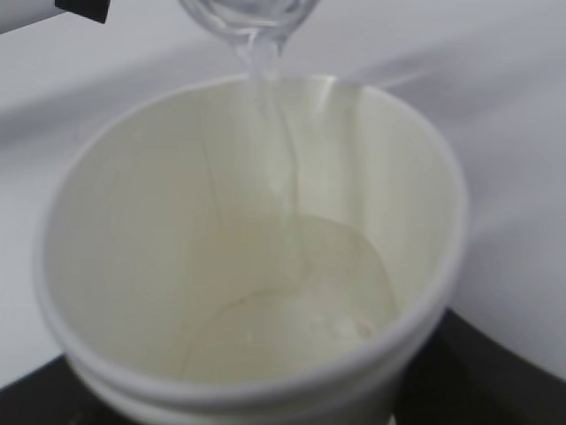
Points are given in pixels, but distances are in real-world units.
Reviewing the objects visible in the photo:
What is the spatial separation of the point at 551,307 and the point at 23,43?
1.983ft

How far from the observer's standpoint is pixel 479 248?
0.650 ft

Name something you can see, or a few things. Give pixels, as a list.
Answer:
- cup (256,266)

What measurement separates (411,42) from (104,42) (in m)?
0.33

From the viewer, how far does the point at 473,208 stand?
8.48 inches

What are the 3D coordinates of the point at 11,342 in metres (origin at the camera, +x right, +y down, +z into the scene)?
(-0.133, 0.071, 0.212)

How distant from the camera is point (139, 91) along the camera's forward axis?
38.1 cm

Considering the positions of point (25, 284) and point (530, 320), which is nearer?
point (530, 320)

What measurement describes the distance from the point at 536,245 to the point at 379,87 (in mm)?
163

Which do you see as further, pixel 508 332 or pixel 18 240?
pixel 18 240

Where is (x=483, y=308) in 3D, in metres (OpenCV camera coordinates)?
(0.080, 0.045, 0.177)

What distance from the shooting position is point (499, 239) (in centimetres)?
19.9

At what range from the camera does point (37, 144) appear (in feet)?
1.14

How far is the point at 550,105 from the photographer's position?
0.853 feet

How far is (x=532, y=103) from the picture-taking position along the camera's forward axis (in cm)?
26.5

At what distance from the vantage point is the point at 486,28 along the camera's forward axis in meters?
0.34

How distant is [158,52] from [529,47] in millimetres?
325

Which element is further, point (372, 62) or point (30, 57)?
point (30, 57)
